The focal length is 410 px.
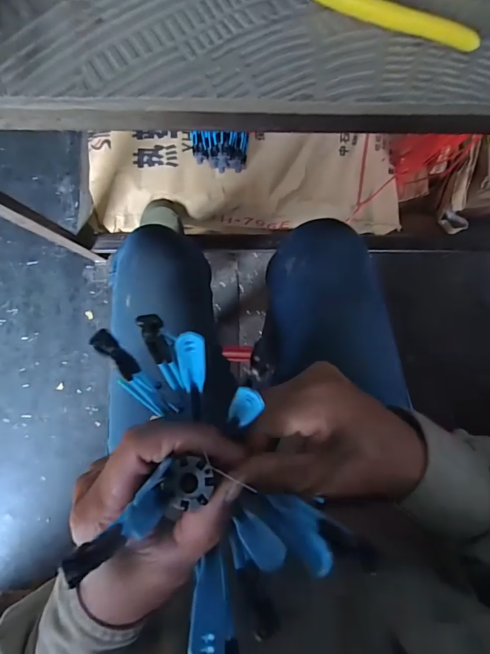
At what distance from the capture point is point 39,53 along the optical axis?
237mm

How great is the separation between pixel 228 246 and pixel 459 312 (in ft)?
2.017

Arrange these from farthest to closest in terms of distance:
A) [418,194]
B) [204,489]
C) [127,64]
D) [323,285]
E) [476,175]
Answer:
[418,194]
[476,175]
[323,285]
[127,64]
[204,489]

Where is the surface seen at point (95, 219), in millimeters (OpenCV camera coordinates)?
(-312, -226, 846)

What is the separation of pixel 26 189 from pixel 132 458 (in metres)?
0.985

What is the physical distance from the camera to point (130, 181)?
0.797 meters

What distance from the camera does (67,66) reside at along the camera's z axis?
237 millimetres

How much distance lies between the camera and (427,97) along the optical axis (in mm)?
256

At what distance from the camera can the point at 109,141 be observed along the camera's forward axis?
31.23 inches

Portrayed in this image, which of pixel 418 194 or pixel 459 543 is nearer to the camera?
pixel 459 543

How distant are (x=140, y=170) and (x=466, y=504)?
2.468 ft

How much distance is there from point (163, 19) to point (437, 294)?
39.16 inches

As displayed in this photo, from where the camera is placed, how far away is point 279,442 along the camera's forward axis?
25.1 centimetres

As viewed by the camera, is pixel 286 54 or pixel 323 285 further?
pixel 323 285

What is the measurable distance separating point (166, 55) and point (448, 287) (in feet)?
3.270

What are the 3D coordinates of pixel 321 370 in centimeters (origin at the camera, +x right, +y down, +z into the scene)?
(4.4, 2.4, 24.3)

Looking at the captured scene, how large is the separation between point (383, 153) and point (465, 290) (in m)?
0.440

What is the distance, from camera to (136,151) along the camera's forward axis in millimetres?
788

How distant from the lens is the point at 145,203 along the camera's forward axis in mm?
808

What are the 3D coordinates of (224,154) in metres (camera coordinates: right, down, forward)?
(-0.037, -0.308, 0.718)

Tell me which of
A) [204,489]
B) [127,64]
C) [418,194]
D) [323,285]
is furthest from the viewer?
[418,194]

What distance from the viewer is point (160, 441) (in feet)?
0.648
